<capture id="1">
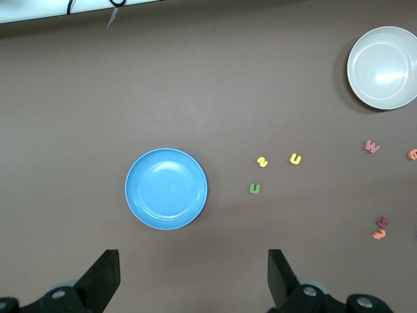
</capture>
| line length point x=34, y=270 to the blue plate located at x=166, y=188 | 0.40m |
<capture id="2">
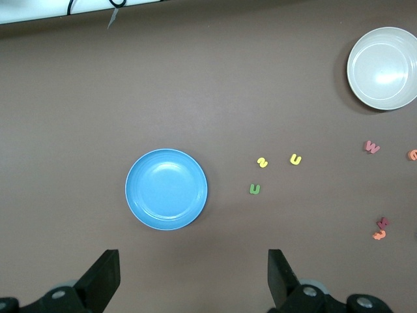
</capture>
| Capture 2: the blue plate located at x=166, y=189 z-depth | 0.63m |
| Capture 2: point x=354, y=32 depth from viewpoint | 0.62m |
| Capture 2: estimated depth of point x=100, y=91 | 0.62m |
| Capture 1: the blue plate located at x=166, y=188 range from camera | 0.63m |
